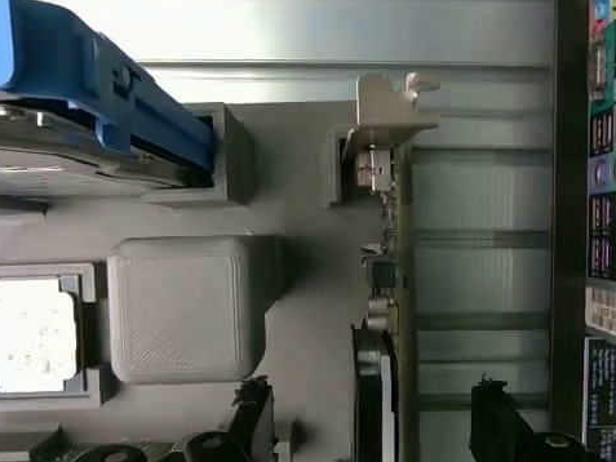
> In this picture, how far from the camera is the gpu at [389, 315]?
That's 16.5 centimetres.
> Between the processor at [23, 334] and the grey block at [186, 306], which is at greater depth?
The processor is the more distant one.
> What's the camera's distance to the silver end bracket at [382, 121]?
Its depth is about 11.6 centimetres.
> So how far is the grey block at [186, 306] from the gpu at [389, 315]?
Estimated: 8.4 centimetres.
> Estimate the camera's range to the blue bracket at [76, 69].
Roughly 9.3 centimetres from the viewpoint.
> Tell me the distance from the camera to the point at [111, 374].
Its depth is about 24.3 centimetres.
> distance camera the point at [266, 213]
Approximately 23.9 centimetres.
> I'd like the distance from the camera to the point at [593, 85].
The point at [593, 85] sits about 21.1 centimetres away.
